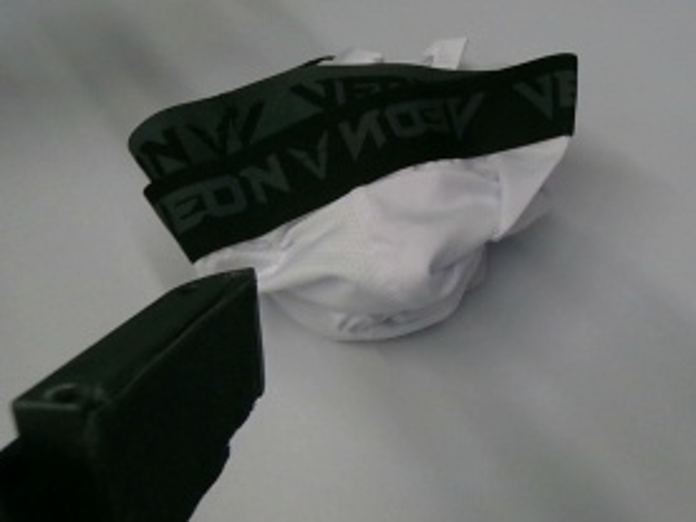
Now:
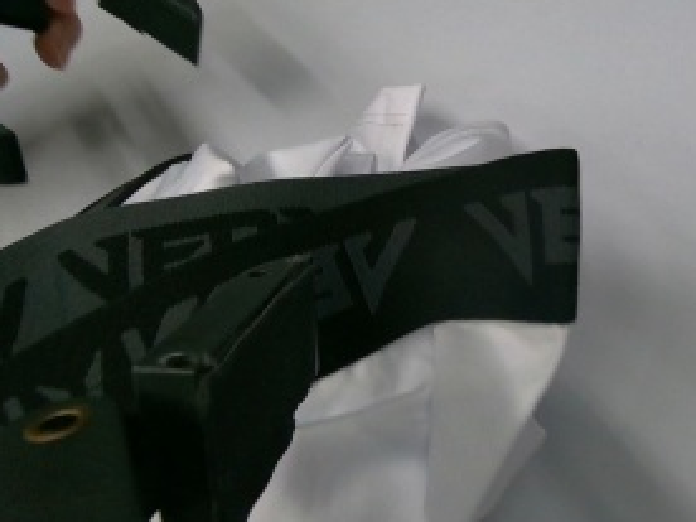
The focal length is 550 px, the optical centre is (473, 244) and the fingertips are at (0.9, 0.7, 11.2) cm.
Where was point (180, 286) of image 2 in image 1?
[366, 105]
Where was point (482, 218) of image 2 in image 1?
[524, 90]
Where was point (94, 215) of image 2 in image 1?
[311, 68]
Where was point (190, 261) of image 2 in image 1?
[369, 94]
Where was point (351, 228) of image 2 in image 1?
[449, 92]
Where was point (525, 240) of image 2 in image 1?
[549, 98]
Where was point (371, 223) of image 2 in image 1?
[460, 91]
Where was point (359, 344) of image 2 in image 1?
[453, 152]
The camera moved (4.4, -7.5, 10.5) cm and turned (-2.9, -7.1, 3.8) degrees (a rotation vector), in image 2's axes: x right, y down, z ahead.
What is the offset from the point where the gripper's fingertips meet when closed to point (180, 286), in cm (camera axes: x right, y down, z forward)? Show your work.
Same point in image 1: (366, 105)
Lens distortion: small
Corrected for the turn = (366, 105) rotated by (2.9, 7.1, -3.8) degrees = (425, 83)
Disparity in x = 425 − 180 = 245 px
Pixels from centre = 425 − 473 = -48 px
Depth = (focal length × move right − pixels from centre × move ahead) / disparity = (550 × 4.4 − (-48) × 10.5) / 245 = (2420 − (-504)) / 245 = 2924 / 245 = 11.9 cm
Right of the camera = (x − centre x) × depth / focal length = (180 − 473) × 11.9 / 550 = -6.3 cm
Down from the camera = (y − centre y) × depth / focal length = (286 − 244) × 11.9 / 550 = 0.9 cm
Offset = (right, down, depth) − fingertips = (-6.3, 0.9, 11.9) − (0.9, 0.7, 11.2) = (-7.2, 0.2, 0.7) cm
Would the fingertips close on that exact spot? no
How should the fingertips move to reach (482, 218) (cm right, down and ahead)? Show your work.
Same point in image 1: (524, 90)
Lens distortion: small
Corrected for the turn = (524, 90) rotated by (2.9, 7.1, -3.8) degrees = (584, 51)
Disparity in y = 51 − 218 = -167 px
Pixels from centre = 51 − 244 = -193 px
Depth = (focal length × move down − pixels from centre × move ahead) / disparity = (550 × (-7.5) − (-193) × 10.5) / (-167) = (-4125 − (-2026.5)) / (-167) = -2098.5 / (-167) = 12.6 cm
Right of the camera = (x − centre x) × depth / focal length = (482 − 473) × 12.6 / 550 = 0.2 cm
Down from the camera = (y − centre y) × depth / focal length = (218 − 244) × 12.6 / 550 = -0.6 cm
Offset = (right, down, depth) − fingertips = (0.2, -0.6, 12.6) − (0.9, 0.7, 11.2) = (-0.7, -1.3, 1.4) cm
Would the fingertips close on that exact spot? no
